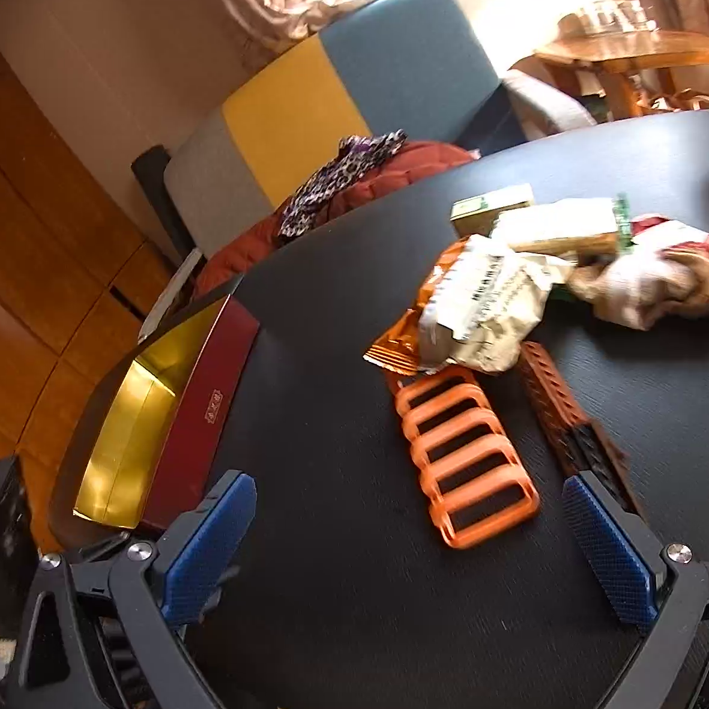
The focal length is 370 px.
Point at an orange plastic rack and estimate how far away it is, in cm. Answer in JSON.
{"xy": [431, 397], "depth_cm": 20.6}
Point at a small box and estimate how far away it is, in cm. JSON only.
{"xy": [474, 215], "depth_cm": 29.3}
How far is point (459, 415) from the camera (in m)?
0.189
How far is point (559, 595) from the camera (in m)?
0.130
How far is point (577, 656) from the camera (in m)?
0.108
